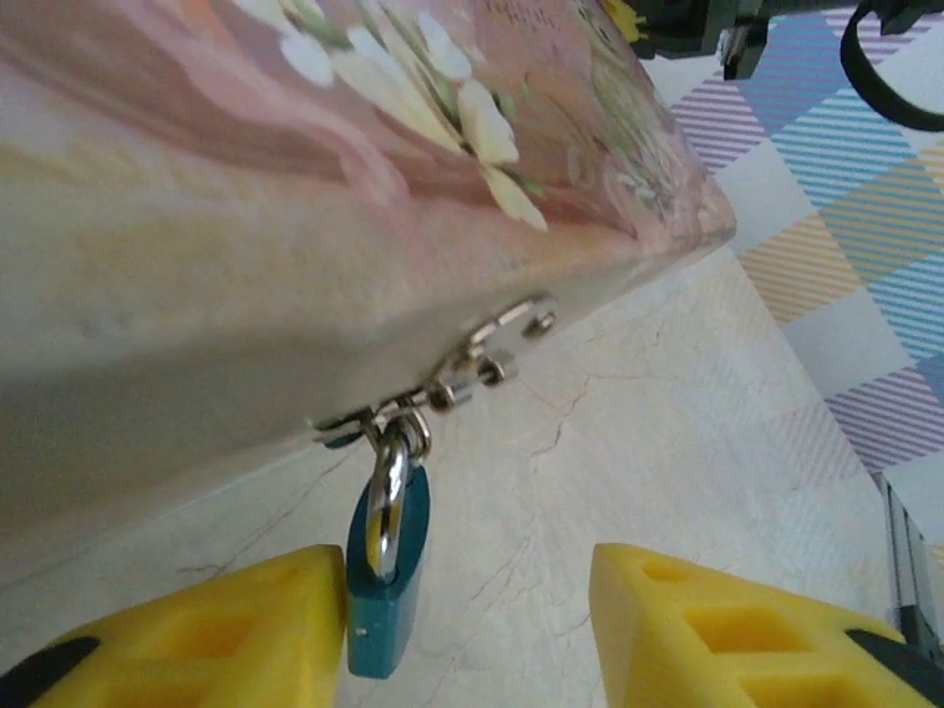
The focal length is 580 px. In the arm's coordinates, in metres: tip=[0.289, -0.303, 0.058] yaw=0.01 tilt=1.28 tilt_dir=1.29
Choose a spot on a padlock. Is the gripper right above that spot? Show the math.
Padlock: at (387, 598)
Where the gripper would land: (331, 627)
Gap right in the picture ≈ -0.016 m, ignoring height (the point only appears right of the landing spot because of the viewpoint)
Gap up in the picture ≈ -0.008 m, ignoring height (the point only appears above the landing spot because of the viewpoint)
Picture right, in the arm's axes = (cos(yaw), sin(yaw)) = (cos(0.01), sin(0.01)) = (1.000, 0.010)
Picture up, in the arm's axes = (-sin(yaw), cos(yaw)) = (-0.010, 1.000)
Move = gap right × picture right + gap up × picture up = -0.016 × (1.000, 0.010) + (-0.008) × (-0.010, 1.000) = (-0.016, -0.008) m
Goal = tip + move = (0.289, -0.303) + (-0.016, -0.008) = (0.273, -0.311) m
Distance to move = √((-0.016)² + (-0.008)²) = 0.018 m
Lined up (within 0.02 m)? 0.018 < 0.02, so yes
